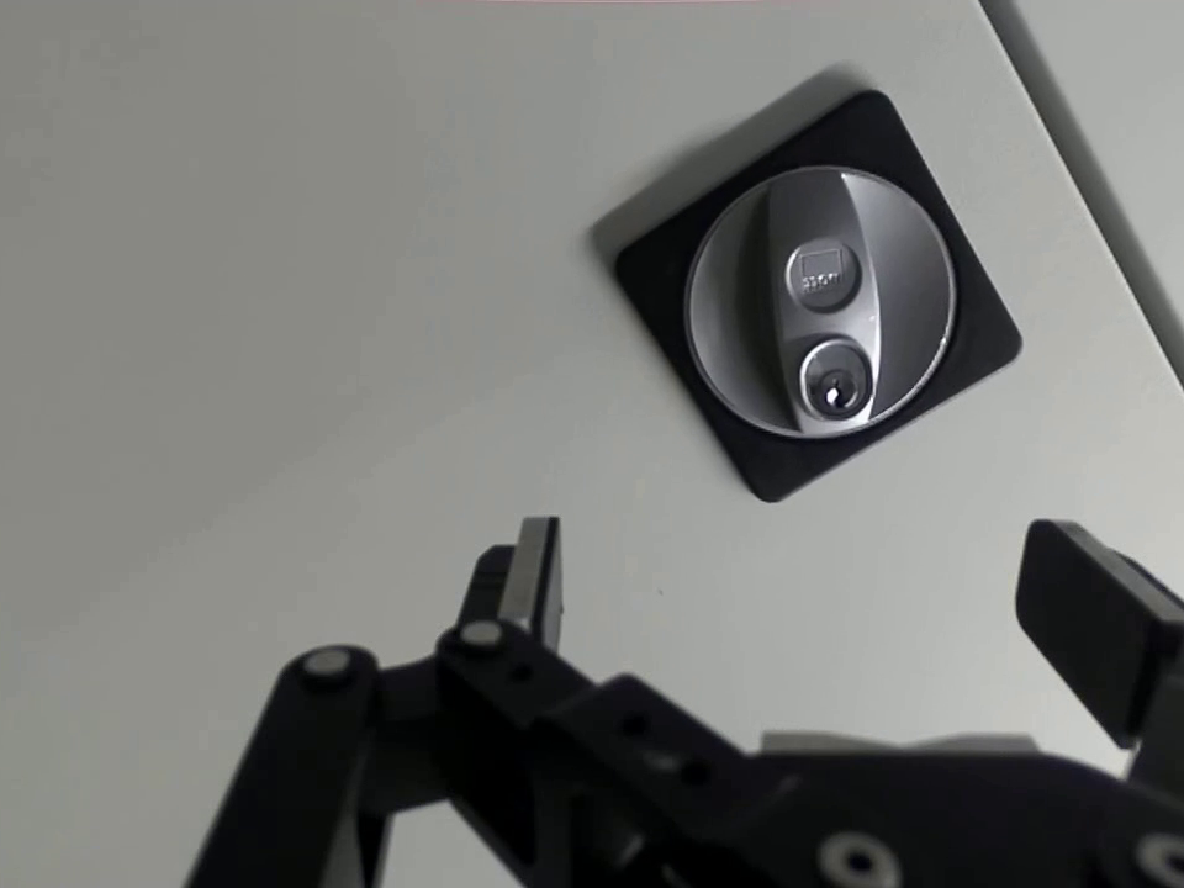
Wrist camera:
<question>Which way should the camera pan to bring the round silver knob to the centre of the view, left or right?</question>
<answer>Right.</answer>
<question>Splitting the image down the middle and listing items per half, on which half's list, left or right, does the round silver knob appear?</question>
<answer>Right.</answer>
